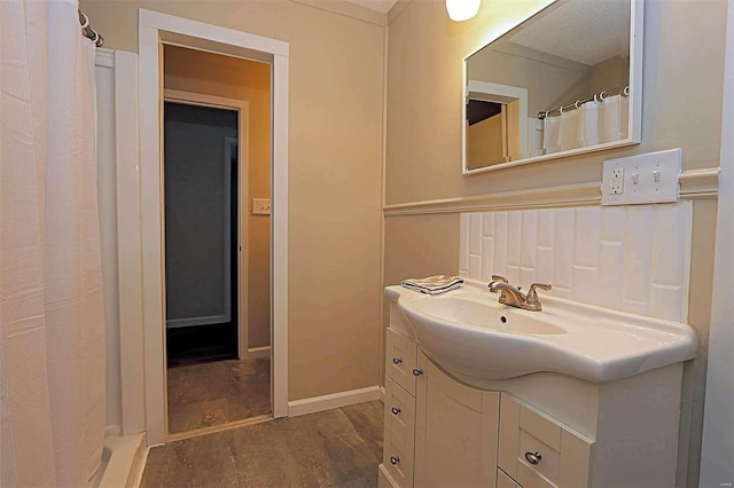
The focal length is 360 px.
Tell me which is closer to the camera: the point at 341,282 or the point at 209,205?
the point at 341,282

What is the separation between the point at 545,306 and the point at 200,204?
12.4 feet

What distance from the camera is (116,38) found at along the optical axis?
1.62 meters

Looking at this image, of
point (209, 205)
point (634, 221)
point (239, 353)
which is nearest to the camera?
point (634, 221)

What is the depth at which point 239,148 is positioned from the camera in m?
2.85

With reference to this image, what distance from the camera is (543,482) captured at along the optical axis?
763 millimetres

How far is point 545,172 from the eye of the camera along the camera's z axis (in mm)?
1187

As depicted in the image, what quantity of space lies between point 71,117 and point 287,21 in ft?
4.08

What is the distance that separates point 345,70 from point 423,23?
1.64ft

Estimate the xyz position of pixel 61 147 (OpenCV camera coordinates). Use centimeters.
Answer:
(-92, -29, 109)

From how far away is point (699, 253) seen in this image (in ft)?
2.64

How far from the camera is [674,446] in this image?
818 millimetres

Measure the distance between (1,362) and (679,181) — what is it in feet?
5.03

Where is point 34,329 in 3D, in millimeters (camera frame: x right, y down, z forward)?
(-795, 205, 869)

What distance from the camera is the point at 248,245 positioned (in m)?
2.89

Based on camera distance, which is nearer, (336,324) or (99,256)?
(99,256)

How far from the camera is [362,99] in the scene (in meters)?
2.16

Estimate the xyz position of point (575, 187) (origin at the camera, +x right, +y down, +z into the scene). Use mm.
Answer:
(614, -167, 1070)

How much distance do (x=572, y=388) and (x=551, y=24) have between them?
1.11 m

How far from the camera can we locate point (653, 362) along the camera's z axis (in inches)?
29.3

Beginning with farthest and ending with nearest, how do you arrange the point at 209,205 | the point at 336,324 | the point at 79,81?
the point at 209,205
the point at 336,324
the point at 79,81

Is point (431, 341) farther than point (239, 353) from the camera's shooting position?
No

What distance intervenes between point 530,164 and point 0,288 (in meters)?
1.46
